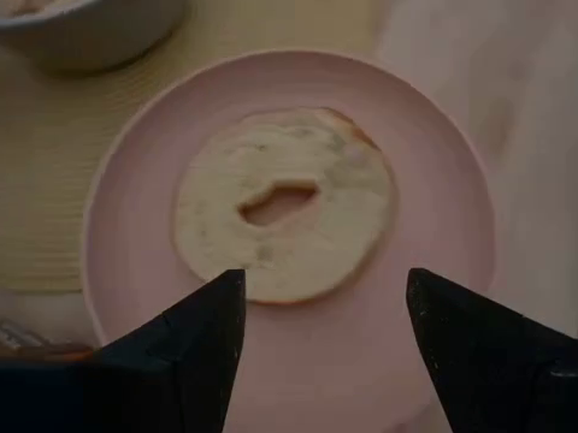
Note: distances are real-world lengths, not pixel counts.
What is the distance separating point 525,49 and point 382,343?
205mm

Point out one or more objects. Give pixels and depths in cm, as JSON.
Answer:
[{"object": "toast round", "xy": [285, 206], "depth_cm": 19.8}, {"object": "pink plate", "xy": [151, 168], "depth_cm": 21.3}]

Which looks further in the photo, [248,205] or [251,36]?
[251,36]

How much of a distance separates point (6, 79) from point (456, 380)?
1.017 ft

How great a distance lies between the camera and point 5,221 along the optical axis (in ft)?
0.733

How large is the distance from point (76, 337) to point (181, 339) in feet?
0.551

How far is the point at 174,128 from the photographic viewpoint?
0.219m

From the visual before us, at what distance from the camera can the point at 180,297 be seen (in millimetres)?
197

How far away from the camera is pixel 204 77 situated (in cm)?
21.8

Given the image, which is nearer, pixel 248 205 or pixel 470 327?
pixel 470 327

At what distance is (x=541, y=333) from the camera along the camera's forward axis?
0.218 feet

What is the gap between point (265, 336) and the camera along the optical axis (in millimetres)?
193

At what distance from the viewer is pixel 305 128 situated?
19.9cm

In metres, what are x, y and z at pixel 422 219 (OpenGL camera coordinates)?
(0.072, -0.002, -0.208)

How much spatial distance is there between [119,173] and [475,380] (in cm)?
19.0

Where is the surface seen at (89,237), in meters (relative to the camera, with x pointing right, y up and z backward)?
(-0.098, -0.010, -0.192)

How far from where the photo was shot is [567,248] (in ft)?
0.652

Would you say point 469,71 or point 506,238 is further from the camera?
point 469,71
